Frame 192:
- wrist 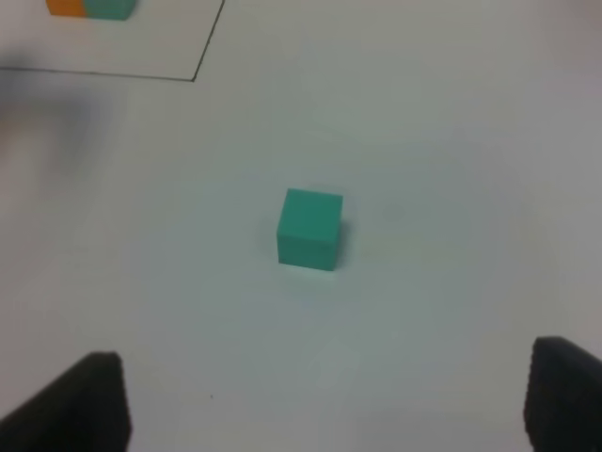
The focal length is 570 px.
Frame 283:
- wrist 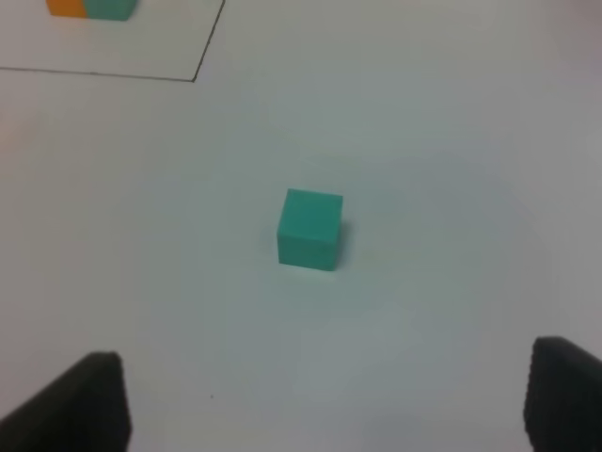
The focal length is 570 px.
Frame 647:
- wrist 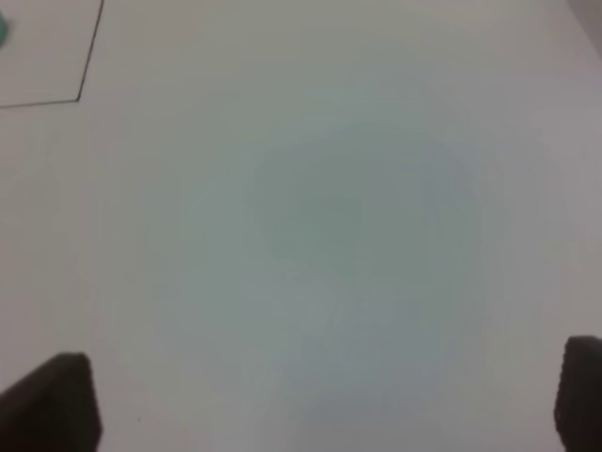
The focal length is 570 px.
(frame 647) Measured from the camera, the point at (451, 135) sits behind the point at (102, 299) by 90 mm.
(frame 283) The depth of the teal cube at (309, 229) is 391 mm.
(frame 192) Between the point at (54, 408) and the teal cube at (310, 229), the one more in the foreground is the point at (54, 408).
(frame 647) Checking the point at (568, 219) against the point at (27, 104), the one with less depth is the point at (568, 219).
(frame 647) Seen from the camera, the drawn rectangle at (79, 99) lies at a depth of 528 mm.
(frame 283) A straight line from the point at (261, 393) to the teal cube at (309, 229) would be 111 mm long.
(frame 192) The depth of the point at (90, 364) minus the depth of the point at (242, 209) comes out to -341 mm.
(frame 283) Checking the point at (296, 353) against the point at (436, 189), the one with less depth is the point at (296, 353).
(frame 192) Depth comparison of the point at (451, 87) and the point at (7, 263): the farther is the point at (451, 87).
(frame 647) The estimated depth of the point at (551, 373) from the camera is 361 mm.
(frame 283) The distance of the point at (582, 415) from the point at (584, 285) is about 346 mm.
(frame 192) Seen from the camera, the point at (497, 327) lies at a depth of 389 mm.
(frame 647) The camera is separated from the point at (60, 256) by 423 mm.
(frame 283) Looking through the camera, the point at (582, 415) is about 99 mm away.
